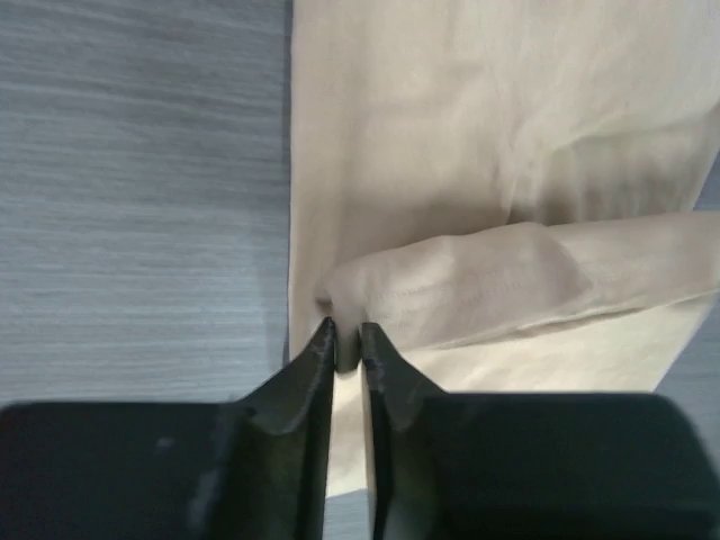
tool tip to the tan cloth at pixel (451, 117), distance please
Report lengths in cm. I estimate 10.2 centimeters.
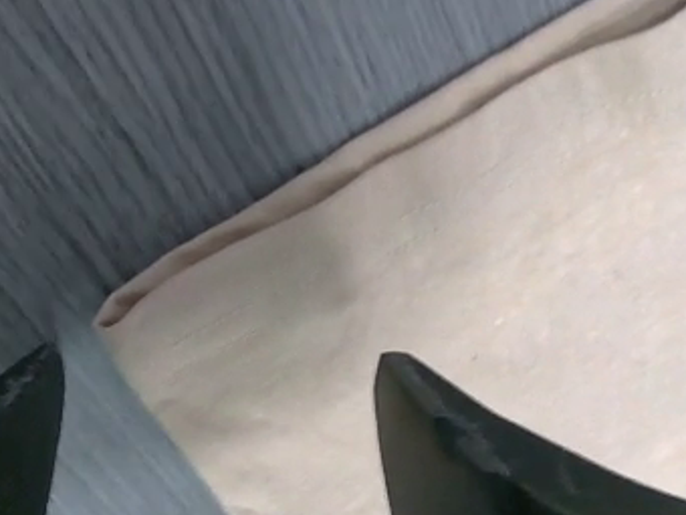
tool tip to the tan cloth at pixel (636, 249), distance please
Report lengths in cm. I estimate 10.7 centimeters.
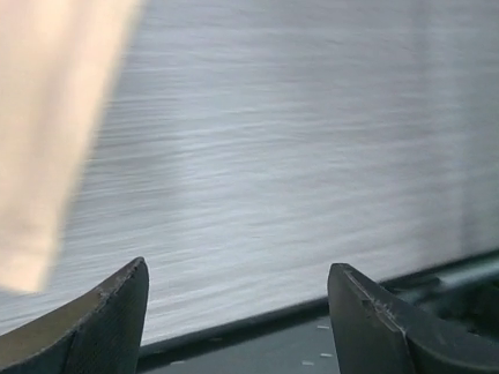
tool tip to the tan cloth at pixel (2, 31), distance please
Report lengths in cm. I estimate 18.7 centimeters.
